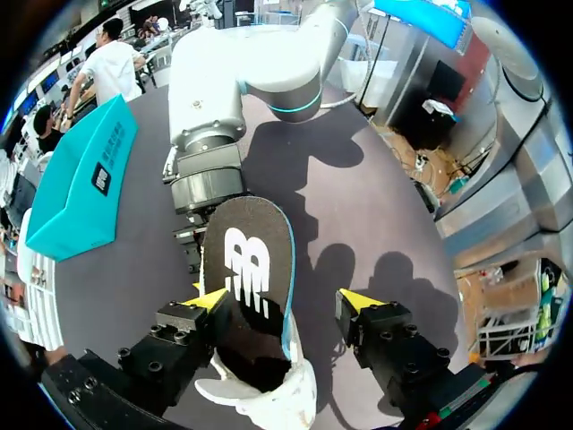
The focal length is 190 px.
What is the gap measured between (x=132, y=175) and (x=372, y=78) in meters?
1.878

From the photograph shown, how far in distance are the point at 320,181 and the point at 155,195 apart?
0.319 m

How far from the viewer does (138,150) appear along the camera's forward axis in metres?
0.352

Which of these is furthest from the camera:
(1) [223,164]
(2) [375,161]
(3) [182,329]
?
(2) [375,161]

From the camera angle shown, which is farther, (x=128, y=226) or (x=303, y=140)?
(x=303, y=140)

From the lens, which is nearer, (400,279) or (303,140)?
(400,279)

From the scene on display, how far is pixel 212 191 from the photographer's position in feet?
0.438

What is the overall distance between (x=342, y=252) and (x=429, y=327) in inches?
9.29

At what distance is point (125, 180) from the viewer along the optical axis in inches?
12.33

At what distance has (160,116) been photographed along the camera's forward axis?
413mm

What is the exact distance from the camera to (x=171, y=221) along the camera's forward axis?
284 millimetres

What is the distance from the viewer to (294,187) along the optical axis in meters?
0.327

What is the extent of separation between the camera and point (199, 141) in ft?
0.577

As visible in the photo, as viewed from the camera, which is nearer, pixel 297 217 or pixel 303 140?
pixel 297 217

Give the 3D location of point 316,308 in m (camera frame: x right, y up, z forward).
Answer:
(0.045, -0.127, 0.246)

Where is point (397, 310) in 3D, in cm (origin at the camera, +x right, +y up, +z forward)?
(5.0, -4.1, 6.7)

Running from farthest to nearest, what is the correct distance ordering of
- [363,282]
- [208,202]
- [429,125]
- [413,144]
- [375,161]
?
1. [413,144]
2. [429,125]
3. [375,161]
4. [363,282]
5. [208,202]

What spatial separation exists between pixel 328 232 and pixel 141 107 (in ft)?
2.437

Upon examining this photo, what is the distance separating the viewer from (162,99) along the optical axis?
0.458 m

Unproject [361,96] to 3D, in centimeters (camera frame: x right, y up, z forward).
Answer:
(74.8, 120.8, 146.6)

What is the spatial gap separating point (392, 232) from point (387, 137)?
174.6cm

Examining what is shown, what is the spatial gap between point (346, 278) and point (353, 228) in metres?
0.083

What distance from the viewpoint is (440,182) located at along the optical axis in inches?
55.64
